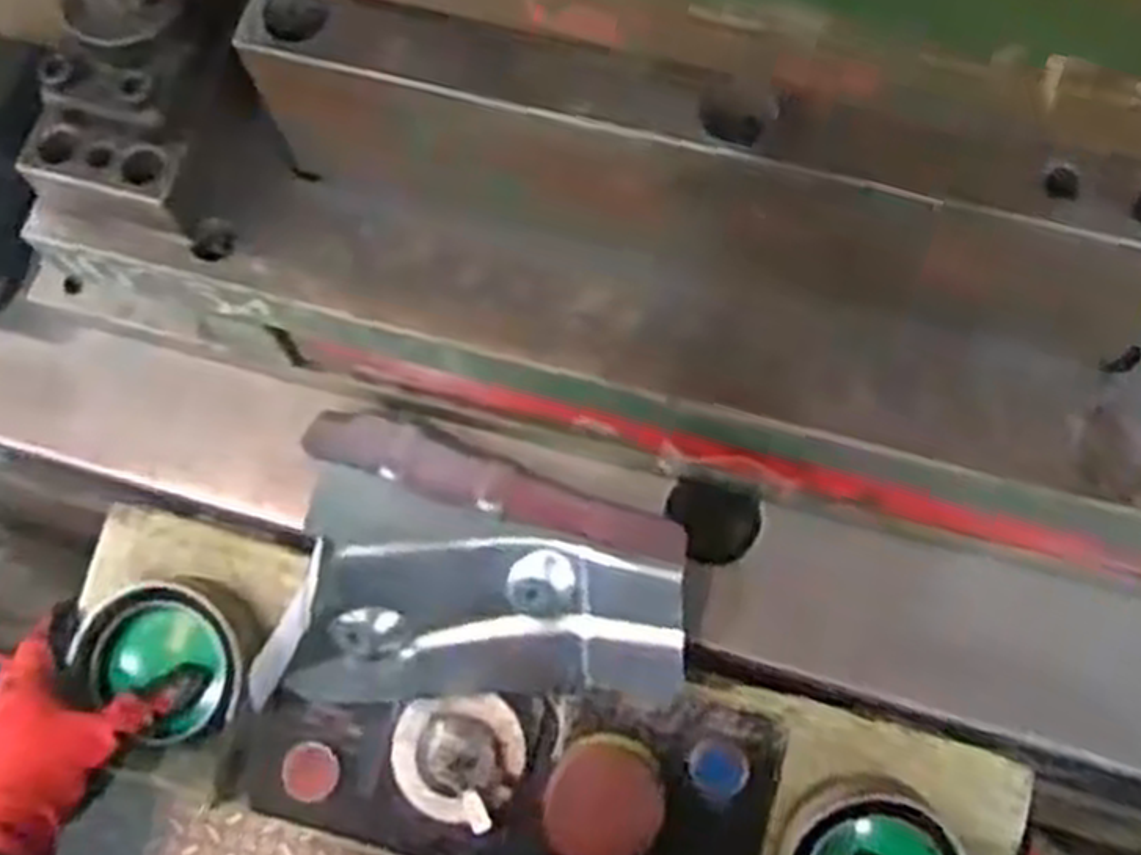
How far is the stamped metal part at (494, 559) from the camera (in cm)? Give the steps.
Opposite edges: (248, 678), (684, 675)
Real span ≈ 22.0 cm
Span in the image = sqrt((684 - 248)^2 + (678 - 675)^2) = 436 px
Focal length ≈ 1230 px
Distance from the camera = focal length * real span / span in the image = 1230 * 22.0 / 436 = 62.1 cm
